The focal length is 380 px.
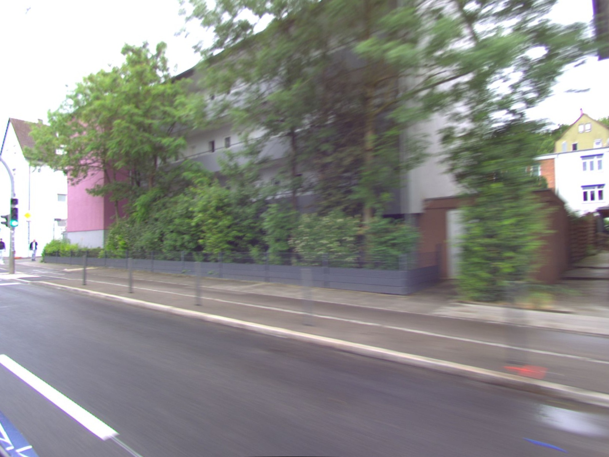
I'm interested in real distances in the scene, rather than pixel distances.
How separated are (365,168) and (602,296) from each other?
6.67m

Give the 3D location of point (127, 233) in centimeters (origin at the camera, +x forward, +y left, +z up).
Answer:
(1992, 940, -25)

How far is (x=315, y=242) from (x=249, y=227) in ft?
12.2

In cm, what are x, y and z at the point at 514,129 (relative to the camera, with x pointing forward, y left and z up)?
(865, -471, 215)

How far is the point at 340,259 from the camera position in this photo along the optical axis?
37.4ft

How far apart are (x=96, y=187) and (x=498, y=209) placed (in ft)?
75.9

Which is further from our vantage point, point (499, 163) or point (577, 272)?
point (577, 272)

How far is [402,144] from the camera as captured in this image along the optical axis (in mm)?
12980

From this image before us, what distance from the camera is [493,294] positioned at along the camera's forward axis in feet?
28.0

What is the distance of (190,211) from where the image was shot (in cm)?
1622

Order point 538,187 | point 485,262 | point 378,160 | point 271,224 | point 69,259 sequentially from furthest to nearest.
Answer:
point 69,259, point 271,224, point 378,160, point 485,262, point 538,187

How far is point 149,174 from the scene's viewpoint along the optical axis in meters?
17.3

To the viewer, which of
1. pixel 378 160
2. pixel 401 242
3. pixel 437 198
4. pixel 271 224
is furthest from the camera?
pixel 271 224

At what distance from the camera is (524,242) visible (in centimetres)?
819

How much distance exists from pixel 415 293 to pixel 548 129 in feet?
15.8

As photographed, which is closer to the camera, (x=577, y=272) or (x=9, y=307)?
(x=9, y=307)

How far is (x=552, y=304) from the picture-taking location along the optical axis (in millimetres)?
7944

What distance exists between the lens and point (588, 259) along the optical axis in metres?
15.9

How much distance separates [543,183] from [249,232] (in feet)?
31.8

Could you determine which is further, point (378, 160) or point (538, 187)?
point (378, 160)

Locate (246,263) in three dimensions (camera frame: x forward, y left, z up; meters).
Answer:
(16.19, 2.50, -1.44)

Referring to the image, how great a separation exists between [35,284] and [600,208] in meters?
26.7

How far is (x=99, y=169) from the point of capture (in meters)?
21.3
